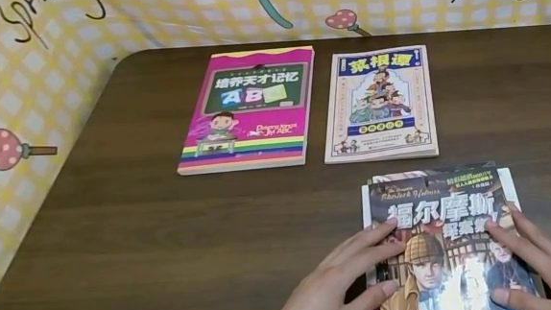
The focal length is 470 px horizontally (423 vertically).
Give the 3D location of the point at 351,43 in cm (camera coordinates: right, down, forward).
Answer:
(11.3, -19.6, 74.0)

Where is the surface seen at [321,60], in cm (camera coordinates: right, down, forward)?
(6.5, -15.9, 72.2)

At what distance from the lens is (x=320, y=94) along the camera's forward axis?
0.68 m

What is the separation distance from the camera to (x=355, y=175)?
590 mm

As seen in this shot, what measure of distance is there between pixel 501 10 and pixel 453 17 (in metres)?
0.08

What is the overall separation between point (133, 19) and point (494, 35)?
21.94 inches

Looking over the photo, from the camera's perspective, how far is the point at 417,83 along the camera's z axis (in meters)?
0.62

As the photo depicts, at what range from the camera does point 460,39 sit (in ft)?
2.27

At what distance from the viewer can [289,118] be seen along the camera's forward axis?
65.3 centimetres

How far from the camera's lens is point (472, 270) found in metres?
0.44

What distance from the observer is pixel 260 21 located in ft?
2.36

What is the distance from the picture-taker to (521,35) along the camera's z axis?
0.67 metres

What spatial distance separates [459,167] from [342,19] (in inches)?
12.85

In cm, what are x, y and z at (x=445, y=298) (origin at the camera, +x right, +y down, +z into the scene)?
(15.4, 14.8, 43.5)

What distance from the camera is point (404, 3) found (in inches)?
25.14
